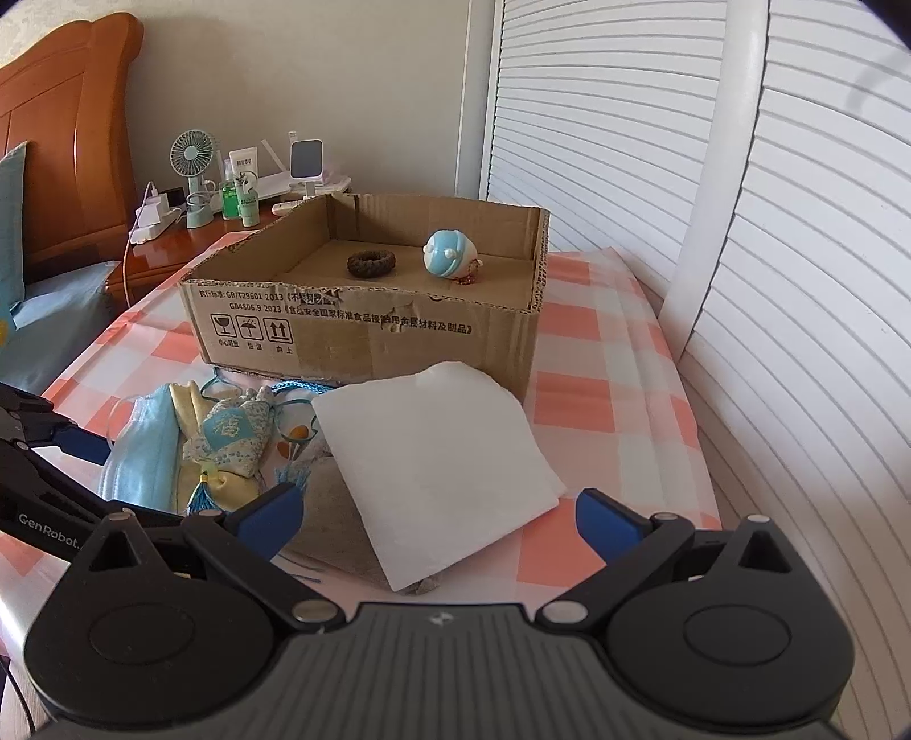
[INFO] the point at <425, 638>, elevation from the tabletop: 13.1 centimetres
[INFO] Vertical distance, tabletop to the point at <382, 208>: 5.3 centimetres
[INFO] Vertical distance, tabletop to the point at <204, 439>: 2.6 centimetres
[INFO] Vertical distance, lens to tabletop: 19.4 centimetres
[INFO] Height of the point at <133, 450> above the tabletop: 1.8 centimetres
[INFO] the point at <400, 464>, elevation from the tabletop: 3.8 centimetres
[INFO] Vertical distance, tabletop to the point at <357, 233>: 2.1 centimetres
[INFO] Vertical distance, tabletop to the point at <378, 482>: 3.9 centimetres
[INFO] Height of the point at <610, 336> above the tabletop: 0.0 centimetres
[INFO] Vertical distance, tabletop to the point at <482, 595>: 0.0 centimetres
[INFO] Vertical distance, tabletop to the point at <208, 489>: 2.3 centimetres
